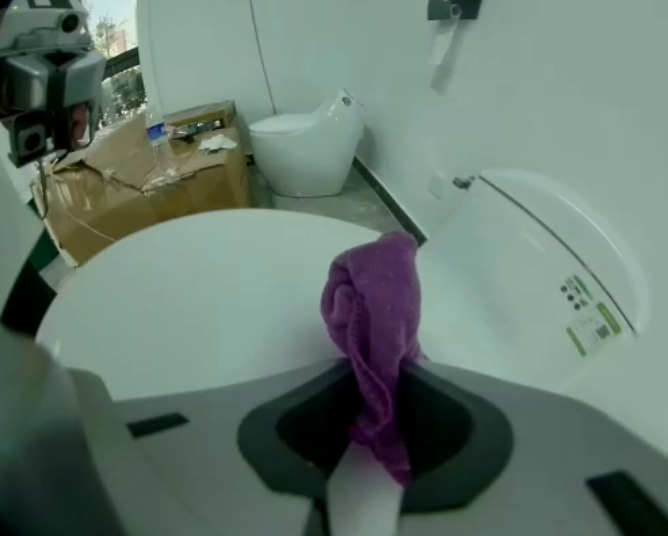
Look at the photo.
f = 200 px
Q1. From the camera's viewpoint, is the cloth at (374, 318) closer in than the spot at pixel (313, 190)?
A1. yep

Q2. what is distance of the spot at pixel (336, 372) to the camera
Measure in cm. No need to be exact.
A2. That's 9 cm.

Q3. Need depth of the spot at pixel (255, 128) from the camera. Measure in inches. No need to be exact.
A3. That's 39 in.

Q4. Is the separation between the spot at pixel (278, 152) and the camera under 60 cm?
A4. nope

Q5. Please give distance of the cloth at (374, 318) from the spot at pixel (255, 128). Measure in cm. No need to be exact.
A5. 128 cm

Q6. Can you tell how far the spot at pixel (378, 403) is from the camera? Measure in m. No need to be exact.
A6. Depth: 0.09 m.

